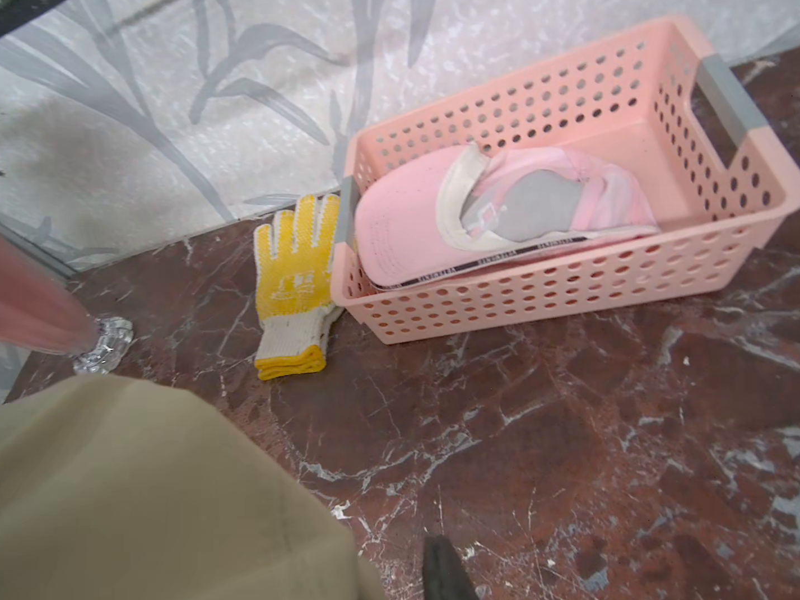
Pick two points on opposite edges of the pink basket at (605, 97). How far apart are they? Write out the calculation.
Real size ≈ 22.0 cm
Opposite edges: (509, 75), (596, 309)
Apparent size = √((596 - 509)² + (309 - 75)²) = 250 px
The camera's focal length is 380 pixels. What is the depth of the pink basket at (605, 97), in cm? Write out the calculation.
Depth = focal length · real size / apparent size = 380 · 22.0 / 250 = 33.4 cm
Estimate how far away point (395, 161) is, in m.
0.404
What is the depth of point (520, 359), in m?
0.308
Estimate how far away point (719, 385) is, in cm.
25.0
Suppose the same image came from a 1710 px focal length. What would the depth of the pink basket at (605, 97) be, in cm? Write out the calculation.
Depth = focal length · real size / apparent size = 1710 · 22.0 / 250 = 150.5 cm
